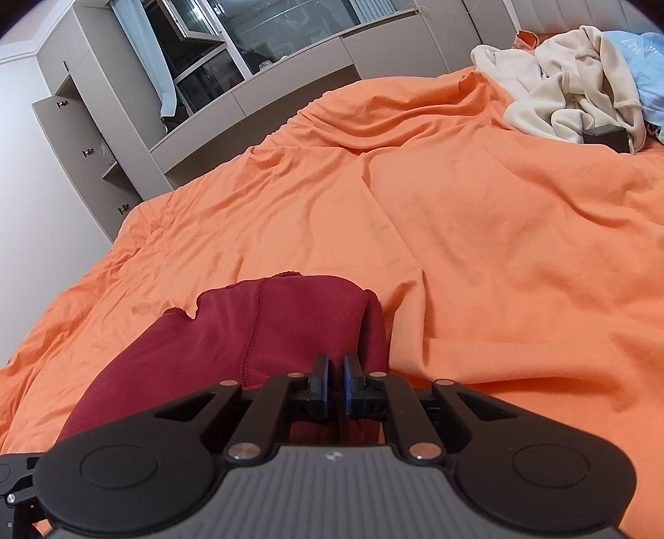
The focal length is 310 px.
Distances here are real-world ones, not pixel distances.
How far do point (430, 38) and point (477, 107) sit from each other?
1.199m

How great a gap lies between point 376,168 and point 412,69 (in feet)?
4.427

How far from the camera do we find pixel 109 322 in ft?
1.951

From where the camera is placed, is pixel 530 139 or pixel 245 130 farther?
pixel 245 130

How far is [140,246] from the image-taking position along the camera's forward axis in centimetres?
107.9

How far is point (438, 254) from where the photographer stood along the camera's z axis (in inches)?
10.55

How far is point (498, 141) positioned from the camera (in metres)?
0.328

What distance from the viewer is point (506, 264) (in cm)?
22.3

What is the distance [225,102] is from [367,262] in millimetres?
1672

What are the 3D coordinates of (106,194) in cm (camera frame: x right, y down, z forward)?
(-170.2, -69.3, 174.7)

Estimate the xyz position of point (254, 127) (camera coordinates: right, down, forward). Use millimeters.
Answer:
(-506, -1003, 1690)

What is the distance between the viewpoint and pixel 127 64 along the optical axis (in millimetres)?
1415

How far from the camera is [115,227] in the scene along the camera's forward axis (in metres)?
1.799

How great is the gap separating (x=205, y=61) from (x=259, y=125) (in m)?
0.960

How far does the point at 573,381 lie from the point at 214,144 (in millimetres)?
2131

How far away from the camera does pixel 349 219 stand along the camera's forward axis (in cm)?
40.5

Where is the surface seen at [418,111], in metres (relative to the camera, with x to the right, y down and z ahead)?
(0.182, -0.388, 0.582)

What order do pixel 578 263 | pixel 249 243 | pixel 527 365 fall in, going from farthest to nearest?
pixel 249 243 → pixel 578 263 → pixel 527 365

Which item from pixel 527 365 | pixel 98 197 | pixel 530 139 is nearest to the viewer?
pixel 527 365

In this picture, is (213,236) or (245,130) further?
(245,130)

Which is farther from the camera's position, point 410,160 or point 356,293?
point 410,160

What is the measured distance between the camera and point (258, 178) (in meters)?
0.797

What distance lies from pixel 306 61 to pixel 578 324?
1.724 m
